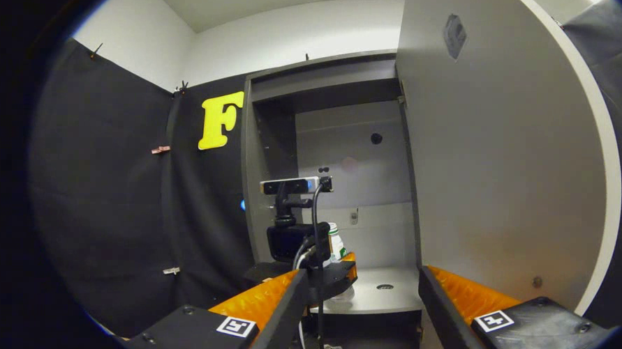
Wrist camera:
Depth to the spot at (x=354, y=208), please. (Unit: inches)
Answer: 31.3
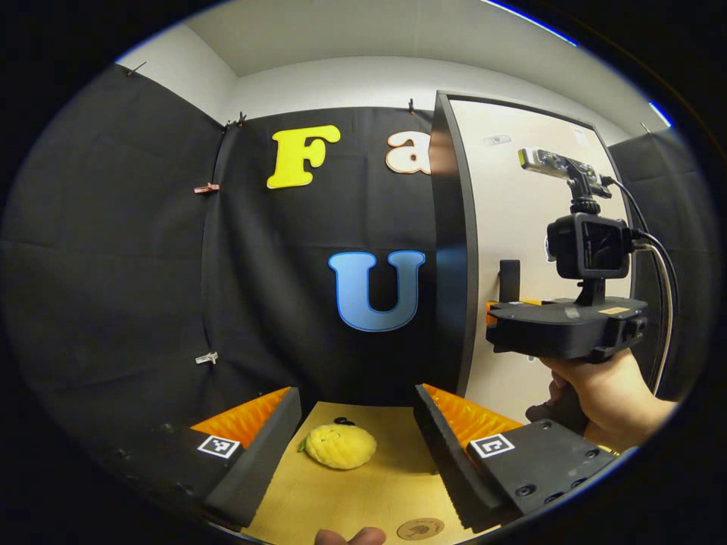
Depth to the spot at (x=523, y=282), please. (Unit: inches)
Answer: 12.1
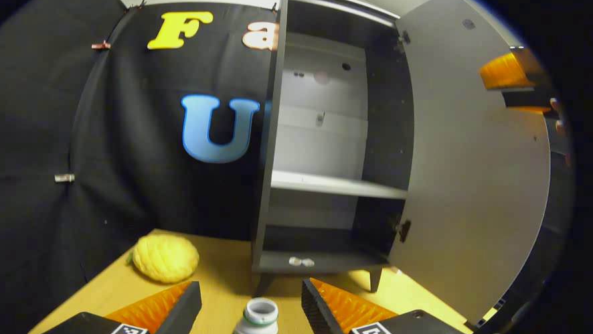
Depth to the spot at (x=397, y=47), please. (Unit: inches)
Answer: 20.8
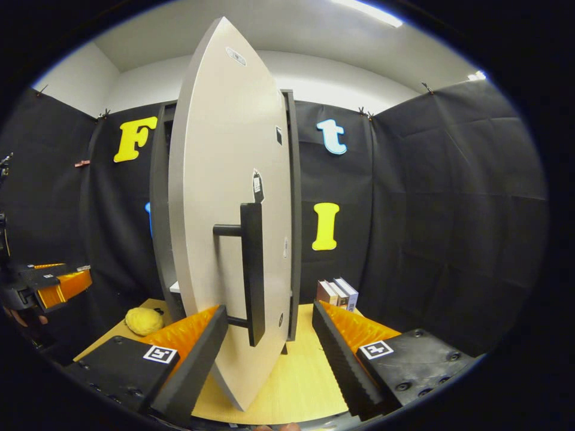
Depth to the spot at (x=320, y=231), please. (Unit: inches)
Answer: 53.9
